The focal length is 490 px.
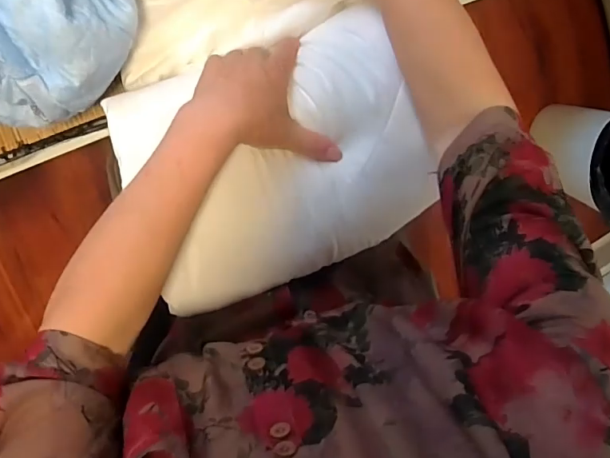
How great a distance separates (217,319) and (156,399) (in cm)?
17.6

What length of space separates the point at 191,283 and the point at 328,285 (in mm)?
148

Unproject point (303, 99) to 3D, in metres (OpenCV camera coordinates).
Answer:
(0.001, -0.113, 0.428)

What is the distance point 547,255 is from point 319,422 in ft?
0.535

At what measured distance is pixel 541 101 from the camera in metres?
1.111

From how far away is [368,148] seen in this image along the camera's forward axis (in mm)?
435

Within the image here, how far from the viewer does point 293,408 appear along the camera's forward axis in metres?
0.292

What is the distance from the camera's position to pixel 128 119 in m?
0.422

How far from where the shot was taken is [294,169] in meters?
0.433

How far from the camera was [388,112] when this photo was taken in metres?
0.430

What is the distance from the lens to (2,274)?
978mm

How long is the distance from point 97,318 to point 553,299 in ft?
0.933

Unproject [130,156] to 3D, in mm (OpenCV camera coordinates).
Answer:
(-156, -64, 417)

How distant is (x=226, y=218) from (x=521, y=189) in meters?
0.245

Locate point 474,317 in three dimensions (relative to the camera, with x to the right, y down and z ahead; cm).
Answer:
(10.4, 5.4, 28.1)

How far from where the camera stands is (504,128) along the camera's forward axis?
332 millimetres

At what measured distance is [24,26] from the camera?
35.4cm

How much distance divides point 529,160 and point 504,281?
0.281 feet
